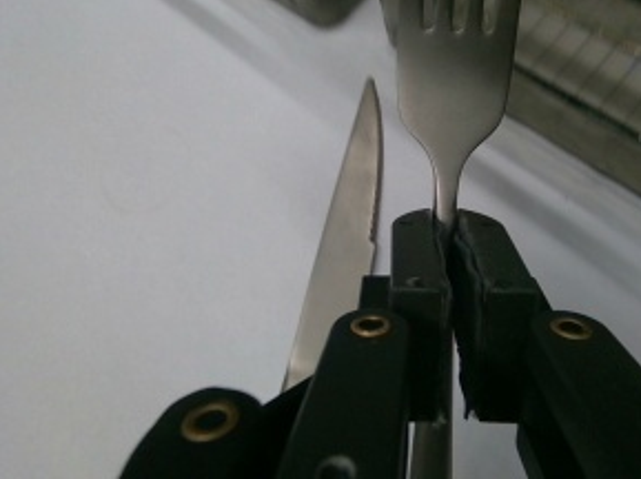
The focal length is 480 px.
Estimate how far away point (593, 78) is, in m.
0.183
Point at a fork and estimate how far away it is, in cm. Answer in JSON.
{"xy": [455, 54], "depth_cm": 8.9}
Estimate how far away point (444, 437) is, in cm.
8.9
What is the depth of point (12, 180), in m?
0.205
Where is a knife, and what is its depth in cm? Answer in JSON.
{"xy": [344, 260], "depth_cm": 17.1}
